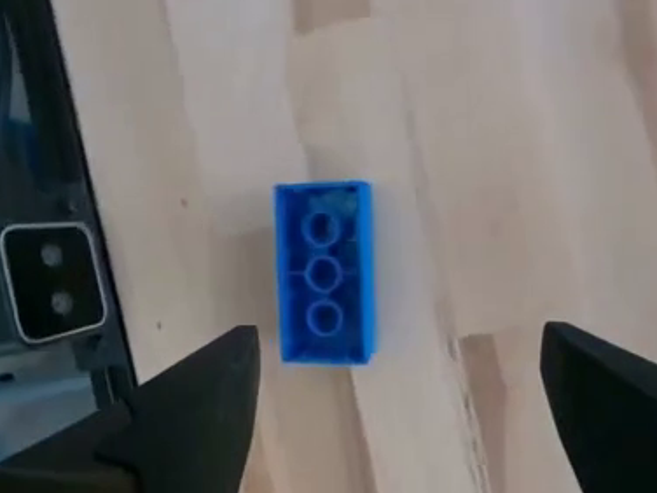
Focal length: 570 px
Input: The point at (x=130, y=345) is how far from the camera in cm?
Output: 24.4cm
Input: Which is closest to the camera between the point at (x=229, y=343) and the point at (x=442, y=317)?
Output: the point at (x=229, y=343)
Input: Camera distance of the point at (x=152, y=207) in cm?
Output: 24.1cm
Input: what depth is the point at (x=269, y=179) at
In cm, please.
Output: 22.8cm
Input: How much distance separates the camera from the point at (x=37, y=88) in cm?
Output: 25.1cm
Input: Between the point at (x=37, y=88) and the point at (x=152, y=362), how far is it in cm?
Output: 12.9cm
Input: How far away from the viewer does the point at (x=152, y=362) sit in cm?
Output: 24.4cm
